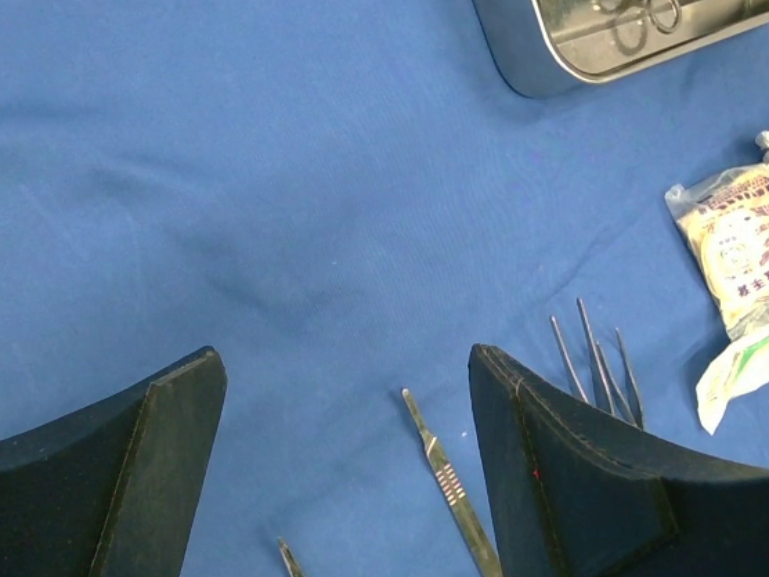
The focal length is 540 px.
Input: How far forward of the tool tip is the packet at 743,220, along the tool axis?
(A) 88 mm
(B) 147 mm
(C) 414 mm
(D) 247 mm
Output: (B)
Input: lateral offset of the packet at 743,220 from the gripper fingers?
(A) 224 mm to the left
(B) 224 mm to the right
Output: (B)
